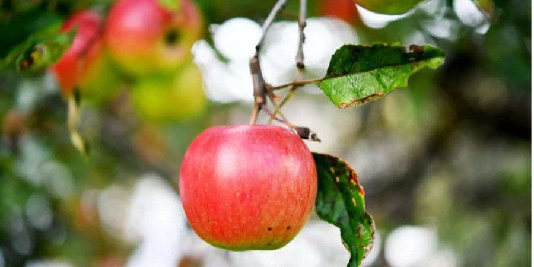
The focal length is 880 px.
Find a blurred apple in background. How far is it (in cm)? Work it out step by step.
Pixel: (86, 60)
Edge pixels: (80, 12), (91, 101)
Span in the image = √((91 - 80)² + (101 - 12)²) = 90 px
Actual span ≈ 6.7 cm
Distance from the camera = focal length × actual span / span in the image = 880 × 6.7 / 90 = 65.5 cm
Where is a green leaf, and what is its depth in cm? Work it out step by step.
Pixel: (374, 71)
Edge pixels: (317, 85), (442, 51)
Span in the image = √((442 - 317)² + (85 - 51)²) = 130 px
Actual span ≈ 6.7 cm
Distance from the camera = focal length × actual span / span in the image = 880 × 6.7 / 130 = 45.4 cm
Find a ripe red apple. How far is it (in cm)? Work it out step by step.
Pixel: (248, 186)
Edge pixels: (180, 187), (315, 185)
Span in the image = √((315 - 180)² + (187 - 185)²) = 135 px
Actual span ≈ 7.2 cm
Distance from the camera = focal length × actual span / span in the image = 880 × 7.2 / 135 = 46.9 cm
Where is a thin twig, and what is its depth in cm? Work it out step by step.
Pixel: (296, 83)
Edge pixels: (270, 88), (322, 78)
Span in the image = √((322 - 270)² + (88 - 78)²) = 53 px
Actual span ≈ 2.9 cm
Distance from the camera = focal length × actual span / span in the image = 880 × 2.9 / 53 = 48.2 cm
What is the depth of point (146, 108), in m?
0.728
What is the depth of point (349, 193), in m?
0.502
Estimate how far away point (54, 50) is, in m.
0.570
